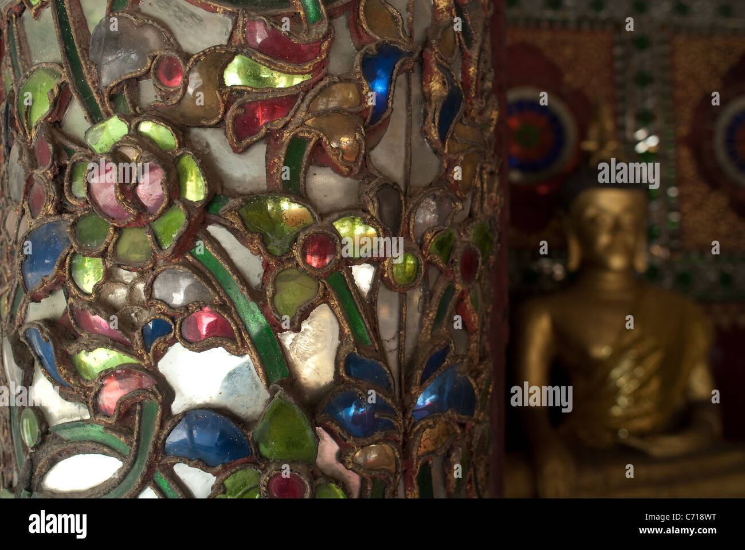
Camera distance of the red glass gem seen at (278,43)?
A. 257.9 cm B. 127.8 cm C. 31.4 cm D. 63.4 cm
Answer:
D
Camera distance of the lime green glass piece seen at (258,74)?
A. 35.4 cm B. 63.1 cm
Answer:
B
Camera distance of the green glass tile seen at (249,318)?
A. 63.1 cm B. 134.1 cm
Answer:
A
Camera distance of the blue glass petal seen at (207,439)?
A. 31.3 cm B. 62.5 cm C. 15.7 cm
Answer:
B
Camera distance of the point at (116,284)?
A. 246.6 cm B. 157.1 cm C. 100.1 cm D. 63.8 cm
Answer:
D
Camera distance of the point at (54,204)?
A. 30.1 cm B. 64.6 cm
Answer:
B
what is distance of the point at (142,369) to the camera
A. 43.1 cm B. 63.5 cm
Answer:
B
